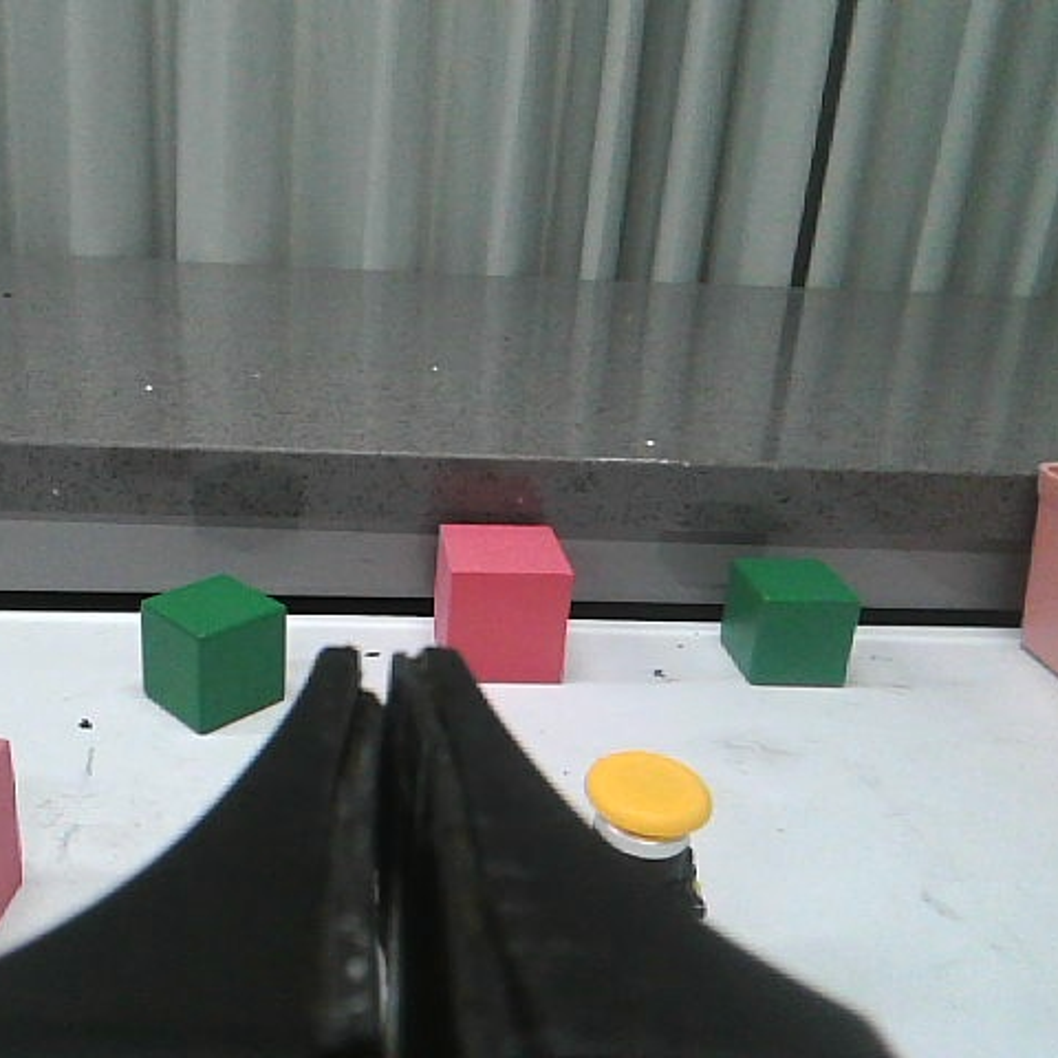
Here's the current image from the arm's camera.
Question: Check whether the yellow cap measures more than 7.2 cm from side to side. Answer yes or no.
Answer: no

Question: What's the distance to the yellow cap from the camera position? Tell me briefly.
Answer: The yellow cap has a depth from the camera of 32.7 cm.

